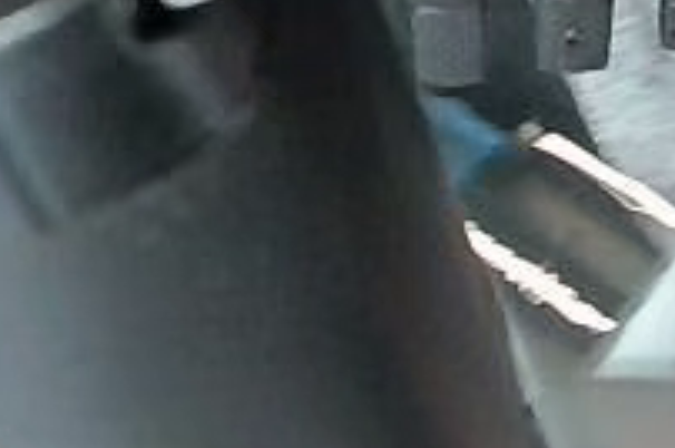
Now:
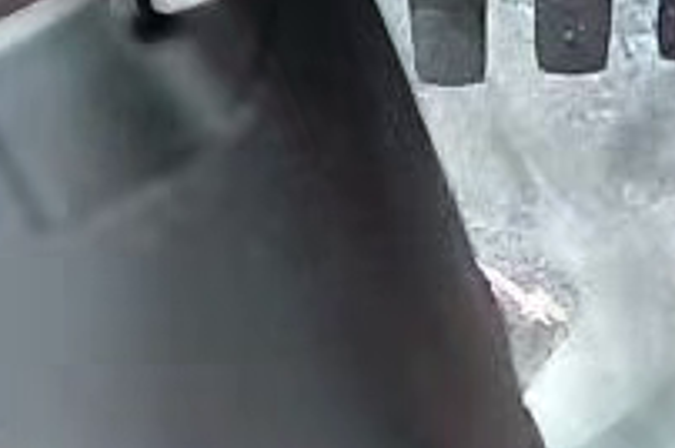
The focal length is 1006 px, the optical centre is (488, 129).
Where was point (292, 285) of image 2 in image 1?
on the gripper
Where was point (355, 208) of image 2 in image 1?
on the gripper
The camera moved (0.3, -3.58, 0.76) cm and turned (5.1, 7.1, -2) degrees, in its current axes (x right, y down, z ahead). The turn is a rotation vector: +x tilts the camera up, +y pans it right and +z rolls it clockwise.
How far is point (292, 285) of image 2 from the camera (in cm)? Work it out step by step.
Match in image 1: it moves with the camera, so can't triangulate
Estimated depth ≈ 6.6 cm
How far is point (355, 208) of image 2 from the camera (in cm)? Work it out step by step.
Match in image 1: it moves with the camera, so can't triangulate
Estimated depth ≈ 6.9 cm
